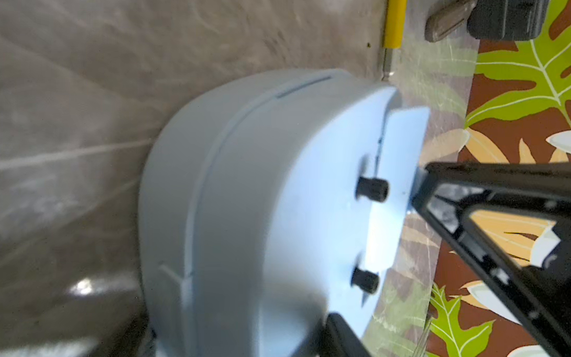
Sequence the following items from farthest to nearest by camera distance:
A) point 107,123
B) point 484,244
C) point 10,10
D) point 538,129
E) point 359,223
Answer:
point 538,129
point 484,244
point 359,223
point 107,123
point 10,10

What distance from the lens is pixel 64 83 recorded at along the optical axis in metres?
0.063

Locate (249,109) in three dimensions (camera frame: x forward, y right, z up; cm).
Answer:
(8.1, -0.9, 1.5)

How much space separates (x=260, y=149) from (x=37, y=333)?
60 mm

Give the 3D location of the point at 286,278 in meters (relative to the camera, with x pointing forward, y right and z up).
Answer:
(0.076, -0.001, -0.019)

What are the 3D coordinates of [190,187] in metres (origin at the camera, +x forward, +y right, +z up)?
(0.075, -0.021, -0.002)

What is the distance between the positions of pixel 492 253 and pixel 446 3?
250 millimetres

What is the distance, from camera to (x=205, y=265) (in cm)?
7.4

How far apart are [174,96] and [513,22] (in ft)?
1.343

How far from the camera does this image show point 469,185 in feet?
0.384

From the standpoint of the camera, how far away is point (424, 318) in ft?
2.129

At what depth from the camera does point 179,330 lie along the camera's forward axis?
0.268 feet

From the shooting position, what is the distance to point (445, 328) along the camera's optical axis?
0.695 metres

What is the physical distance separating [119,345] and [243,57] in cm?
8.0

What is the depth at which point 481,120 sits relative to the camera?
1.951ft

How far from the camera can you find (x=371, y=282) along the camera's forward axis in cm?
11.2

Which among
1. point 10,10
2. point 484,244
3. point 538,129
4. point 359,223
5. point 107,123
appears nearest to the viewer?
point 10,10

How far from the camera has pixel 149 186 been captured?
0.081 m

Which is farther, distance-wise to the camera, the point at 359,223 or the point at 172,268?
the point at 359,223

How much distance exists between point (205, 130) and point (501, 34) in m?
0.418

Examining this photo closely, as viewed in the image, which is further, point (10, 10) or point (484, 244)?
point (484, 244)

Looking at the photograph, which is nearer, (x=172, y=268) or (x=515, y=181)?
(x=172, y=268)
